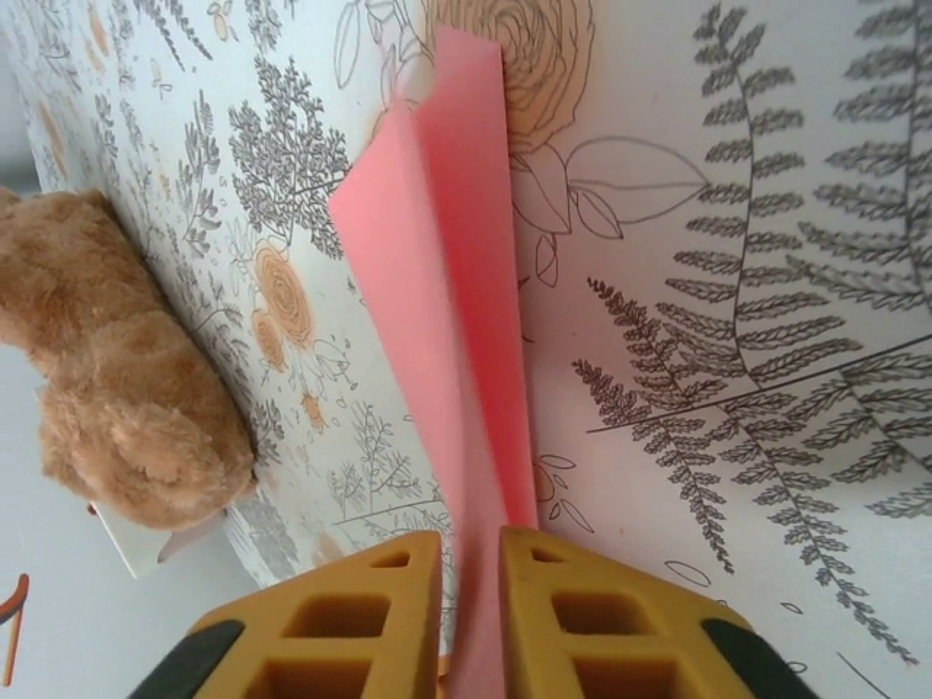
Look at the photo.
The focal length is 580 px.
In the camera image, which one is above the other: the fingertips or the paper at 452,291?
The paper at 452,291

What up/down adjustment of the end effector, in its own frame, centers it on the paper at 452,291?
Up by 2.8 centimetres

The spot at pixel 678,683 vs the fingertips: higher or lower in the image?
Lower

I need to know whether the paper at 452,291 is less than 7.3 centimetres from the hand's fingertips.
Yes

